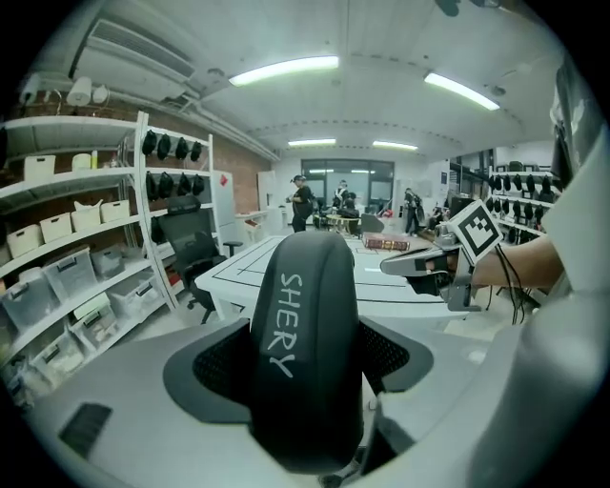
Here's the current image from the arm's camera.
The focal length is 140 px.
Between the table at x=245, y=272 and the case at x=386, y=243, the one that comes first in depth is the table.
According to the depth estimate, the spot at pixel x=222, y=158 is two hundred sixty-five centimetres from the camera.
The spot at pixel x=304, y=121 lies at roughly two hundred eighty-one centimetres from the camera.
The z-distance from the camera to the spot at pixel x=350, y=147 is four hundred thirty-seven centimetres.
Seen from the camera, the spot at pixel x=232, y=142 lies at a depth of two hundred eighty-six centimetres.
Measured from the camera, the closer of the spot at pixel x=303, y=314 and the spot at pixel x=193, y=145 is the spot at pixel x=303, y=314.
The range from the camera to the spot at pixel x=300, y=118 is two hundred sixty-six centimetres.
